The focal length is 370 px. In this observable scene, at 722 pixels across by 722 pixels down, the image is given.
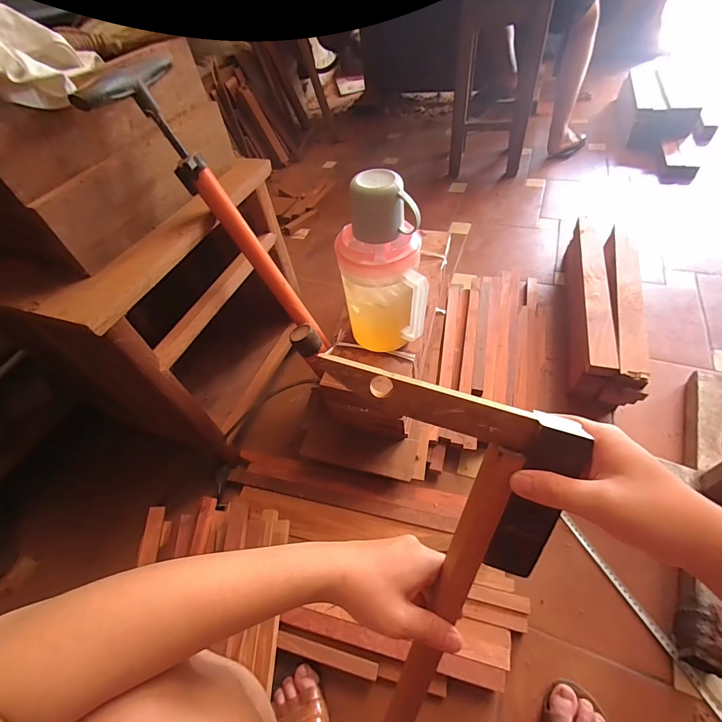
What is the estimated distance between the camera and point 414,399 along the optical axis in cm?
28.1

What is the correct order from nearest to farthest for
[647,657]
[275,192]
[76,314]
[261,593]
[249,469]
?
[261,593]
[76,314]
[647,657]
[249,469]
[275,192]

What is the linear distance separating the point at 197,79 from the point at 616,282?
3.237 feet

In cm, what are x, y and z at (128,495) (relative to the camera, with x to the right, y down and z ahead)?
(-54.1, 31.3, 85.1)

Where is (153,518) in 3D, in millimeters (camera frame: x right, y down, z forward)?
(-395, 299, 694)

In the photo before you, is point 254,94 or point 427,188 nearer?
point 427,188

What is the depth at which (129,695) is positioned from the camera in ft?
0.796

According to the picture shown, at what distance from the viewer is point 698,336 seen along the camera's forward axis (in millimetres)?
963

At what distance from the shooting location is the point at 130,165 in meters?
0.544

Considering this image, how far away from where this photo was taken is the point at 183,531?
2.147ft

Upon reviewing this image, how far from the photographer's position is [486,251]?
4.193 feet

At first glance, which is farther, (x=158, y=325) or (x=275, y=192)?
(x=275, y=192)

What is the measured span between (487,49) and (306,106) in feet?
4.228

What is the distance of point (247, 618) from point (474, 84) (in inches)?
81.39

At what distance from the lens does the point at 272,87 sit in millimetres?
1939

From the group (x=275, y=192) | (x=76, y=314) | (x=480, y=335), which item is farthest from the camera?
(x=275, y=192)

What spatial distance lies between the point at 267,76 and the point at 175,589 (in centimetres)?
237.7

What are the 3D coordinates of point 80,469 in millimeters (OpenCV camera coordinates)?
(-626, 243, 816)

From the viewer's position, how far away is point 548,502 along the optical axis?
0.251m

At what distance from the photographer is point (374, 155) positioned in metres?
1.939

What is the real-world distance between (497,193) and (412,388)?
153.1 centimetres

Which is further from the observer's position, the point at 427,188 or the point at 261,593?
the point at 427,188

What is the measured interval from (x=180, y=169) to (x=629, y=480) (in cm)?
66.4
